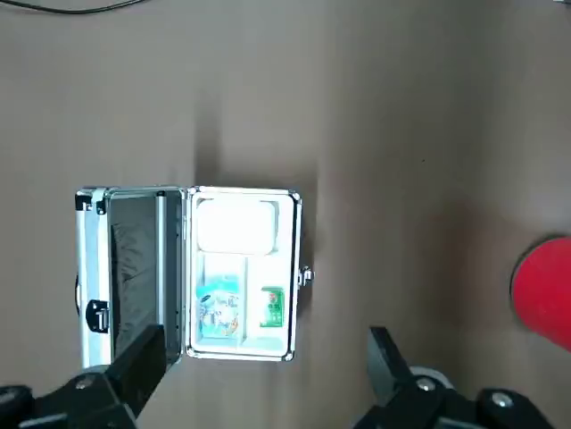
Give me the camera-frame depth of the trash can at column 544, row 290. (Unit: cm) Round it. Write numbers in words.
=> Fifty-four centimetres
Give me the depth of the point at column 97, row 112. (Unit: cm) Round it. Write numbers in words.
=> Fifty-nine centimetres
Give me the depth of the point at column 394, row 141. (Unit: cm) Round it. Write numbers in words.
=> Sixty centimetres
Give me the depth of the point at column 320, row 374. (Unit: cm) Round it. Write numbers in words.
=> Sixty-four centimetres
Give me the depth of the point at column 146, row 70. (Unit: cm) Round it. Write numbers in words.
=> Fifty-eight centimetres
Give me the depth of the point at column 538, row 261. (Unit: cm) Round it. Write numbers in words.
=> Fifty-eight centimetres
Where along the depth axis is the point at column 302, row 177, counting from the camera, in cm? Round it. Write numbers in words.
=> Sixty centimetres
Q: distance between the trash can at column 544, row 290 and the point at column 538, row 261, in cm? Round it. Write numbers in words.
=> Six centimetres
